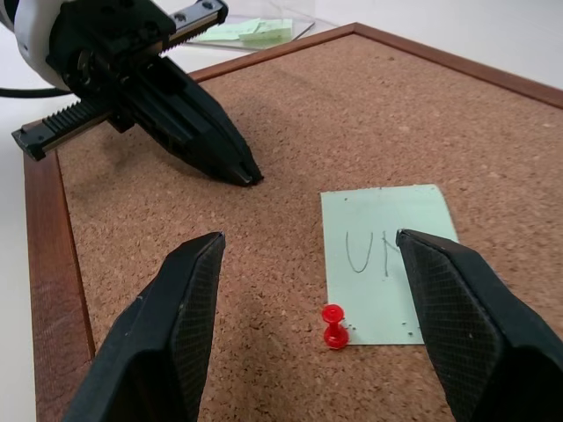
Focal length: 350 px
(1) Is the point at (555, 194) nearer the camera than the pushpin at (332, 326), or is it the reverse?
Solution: The pushpin at (332, 326).
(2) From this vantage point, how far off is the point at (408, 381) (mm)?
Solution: About 100 mm.
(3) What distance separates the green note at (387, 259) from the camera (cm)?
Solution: About 13.0 cm.
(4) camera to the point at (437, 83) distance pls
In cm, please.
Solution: About 22.9 cm.
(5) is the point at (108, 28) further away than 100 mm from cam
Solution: Yes.
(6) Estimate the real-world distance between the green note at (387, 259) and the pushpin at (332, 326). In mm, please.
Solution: About 38 mm.
